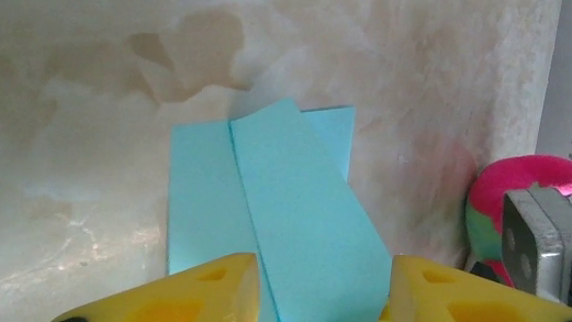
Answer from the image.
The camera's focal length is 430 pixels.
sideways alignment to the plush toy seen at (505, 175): Right 15.3 cm.
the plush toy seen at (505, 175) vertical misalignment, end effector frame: Down 13.1 cm.
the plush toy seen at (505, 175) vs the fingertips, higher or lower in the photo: Higher.
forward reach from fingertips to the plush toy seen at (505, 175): 23.7 cm.
